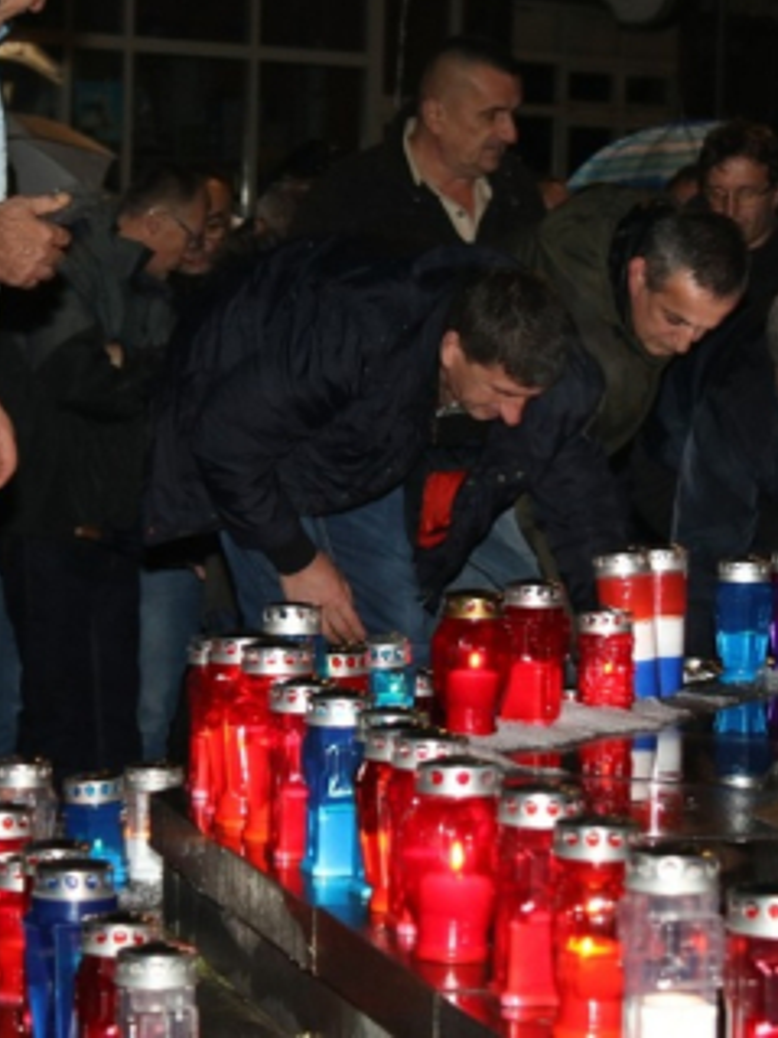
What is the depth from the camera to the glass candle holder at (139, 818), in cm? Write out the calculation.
Edges: (156, 764), (130, 883)
Physical span across the line of sight ≈ 20.4 cm
Apparent span = sqrt((156 - 130)^2 + (883 - 764)^2) = 122 px
Focal length ≈ 2600 px
Distance from the camera = focal length * physical span / apparent span = 2600 * 20.4 / 122 = 434.8 cm
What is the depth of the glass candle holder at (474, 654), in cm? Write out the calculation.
Edges: (469, 590), (469, 736)
Physical span across the line of sight ≈ 25.9 cm
Apparent span = 736 - 590 = 146 px
Distance from the camera = focal length * physical span / apparent span = 2600 * 25.9 / 146 = 461.2 cm
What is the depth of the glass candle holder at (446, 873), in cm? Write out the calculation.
Edges: (452, 755), (448, 965)
Physical span across the line of sight ≈ 27.6 cm
Apparent span = sqrt((452 - 448)^2 + (965 - 755)^2) = 210 px
Distance from the camera = focal length * physical span / apparent span = 2600 * 27.6 / 210 = 341.7 cm
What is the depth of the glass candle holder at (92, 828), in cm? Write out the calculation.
Edges: (113, 776), (119, 889)
Physical span across the line of sight ≈ 19.1 cm
Apparent span = sqrt((119 - 113)^2 + (889 - 776)^2) = 113 px
Distance from the camera = focal length * physical span / apparent span = 2600 * 19.1 / 113 = 439.5 cm
